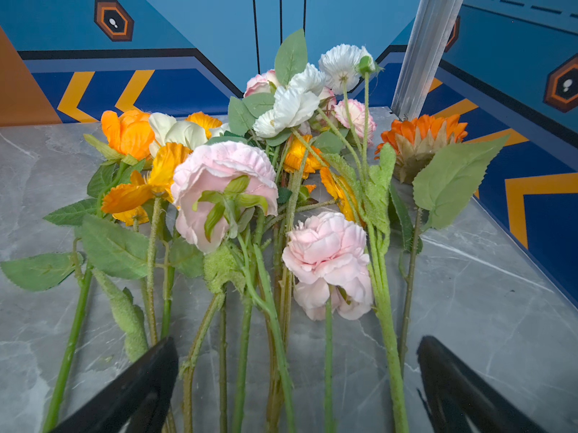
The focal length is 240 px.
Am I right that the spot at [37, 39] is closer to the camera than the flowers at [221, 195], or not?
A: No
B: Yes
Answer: A
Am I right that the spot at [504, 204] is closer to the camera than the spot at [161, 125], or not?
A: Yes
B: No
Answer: B
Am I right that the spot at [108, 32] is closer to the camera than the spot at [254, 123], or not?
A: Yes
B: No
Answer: B
